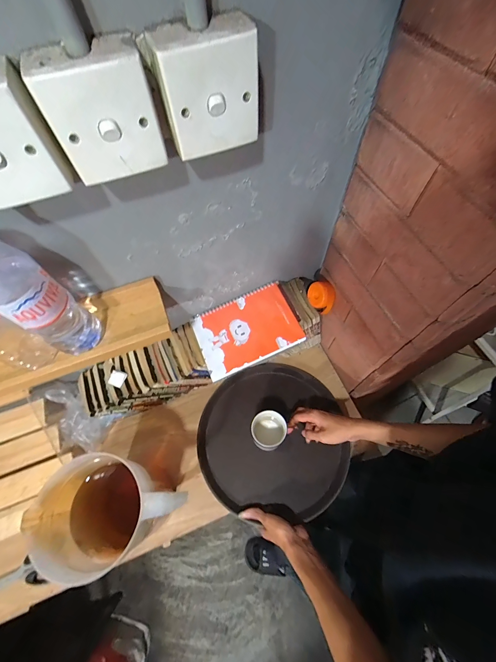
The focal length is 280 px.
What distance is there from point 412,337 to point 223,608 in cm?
123.1

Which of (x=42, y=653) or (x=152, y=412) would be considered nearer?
(x=152, y=412)

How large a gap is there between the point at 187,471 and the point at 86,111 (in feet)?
2.048

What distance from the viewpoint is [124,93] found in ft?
0.725

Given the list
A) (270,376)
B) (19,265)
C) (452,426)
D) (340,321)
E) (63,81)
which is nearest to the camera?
(63,81)

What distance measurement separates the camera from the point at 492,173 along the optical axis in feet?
0.799

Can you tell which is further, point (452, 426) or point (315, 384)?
point (315, 384)

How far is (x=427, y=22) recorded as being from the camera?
10.29 inches

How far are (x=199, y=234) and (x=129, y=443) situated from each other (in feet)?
1.673

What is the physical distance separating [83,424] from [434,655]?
59.5 cm

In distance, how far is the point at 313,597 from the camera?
41.8 centimetres

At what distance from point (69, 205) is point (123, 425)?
1.699ft

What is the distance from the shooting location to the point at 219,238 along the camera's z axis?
45.4cm

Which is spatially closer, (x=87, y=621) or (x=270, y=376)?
(x=270, y=376)

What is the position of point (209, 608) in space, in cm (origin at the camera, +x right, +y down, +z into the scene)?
(-14.3, 102.2, 103.1)

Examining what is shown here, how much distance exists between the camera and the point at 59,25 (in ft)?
0.658

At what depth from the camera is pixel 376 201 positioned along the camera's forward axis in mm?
383

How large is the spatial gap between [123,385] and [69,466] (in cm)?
17.6

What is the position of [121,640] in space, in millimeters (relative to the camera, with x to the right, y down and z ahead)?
(-420, 1029, 931)

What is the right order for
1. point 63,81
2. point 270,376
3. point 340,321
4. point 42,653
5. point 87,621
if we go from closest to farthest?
point 63,81 → point 340,321 → point 270,376 → point 42,653 → point 87,621

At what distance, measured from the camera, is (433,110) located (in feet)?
0.880

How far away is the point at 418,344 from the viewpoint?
42.0 cm

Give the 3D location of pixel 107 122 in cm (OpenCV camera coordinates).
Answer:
(-11.7, -17.4, 23.3)
